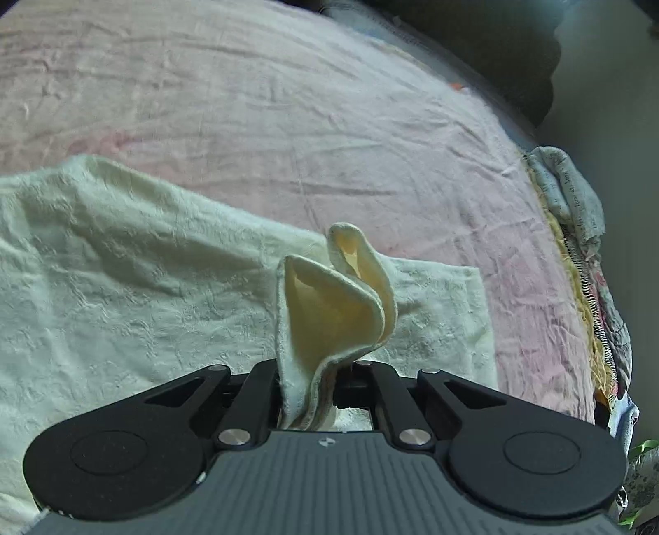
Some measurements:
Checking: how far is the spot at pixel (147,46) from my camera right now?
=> 8.2 inches
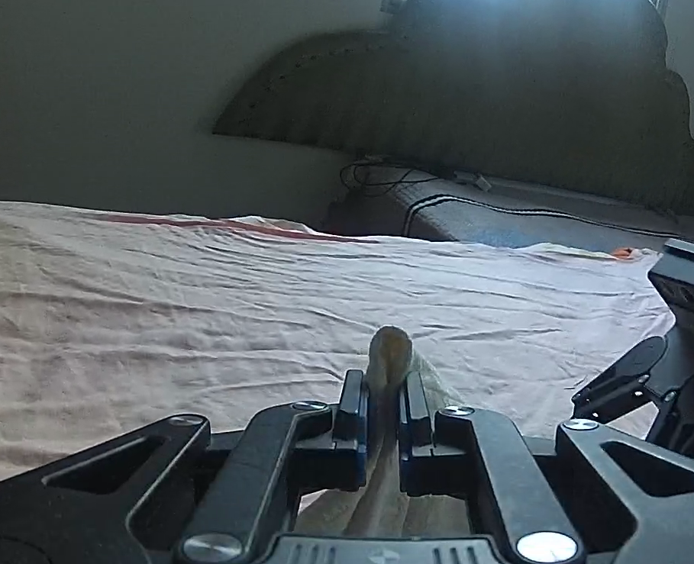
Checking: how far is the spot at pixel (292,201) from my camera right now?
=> 58.5 inches
